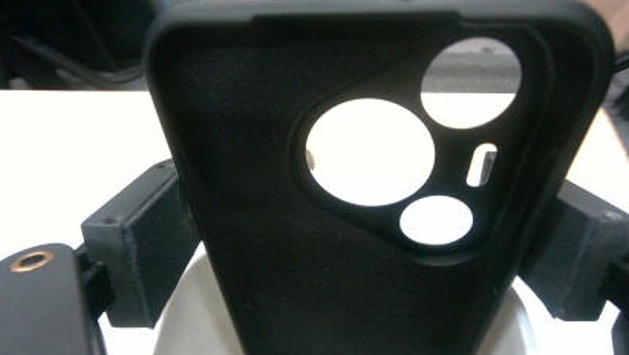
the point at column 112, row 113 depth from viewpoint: 0.3 m
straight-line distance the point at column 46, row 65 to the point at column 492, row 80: 1.6 m
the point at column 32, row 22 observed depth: 1.1 m
